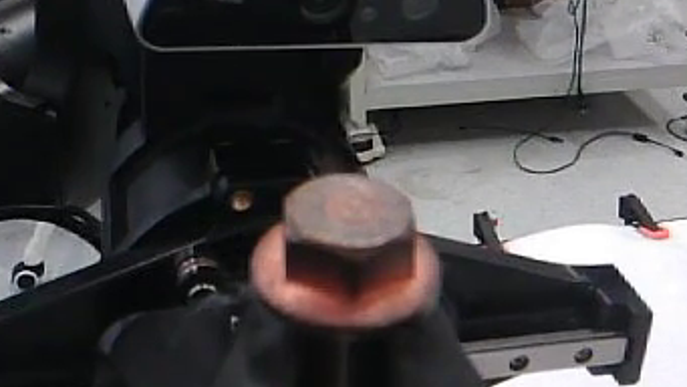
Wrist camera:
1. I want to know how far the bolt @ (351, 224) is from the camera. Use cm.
9.8 centimeters
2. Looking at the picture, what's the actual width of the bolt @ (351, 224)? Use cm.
1.3 centimeters
